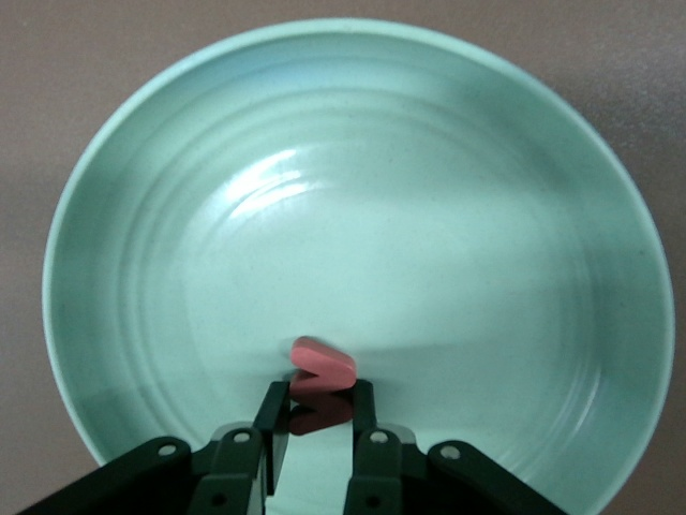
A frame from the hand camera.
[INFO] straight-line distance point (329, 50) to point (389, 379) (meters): 0.113
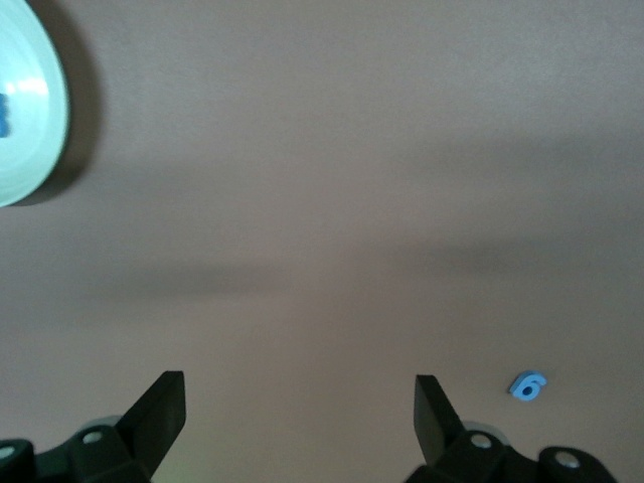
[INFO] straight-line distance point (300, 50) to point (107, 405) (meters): 0.413
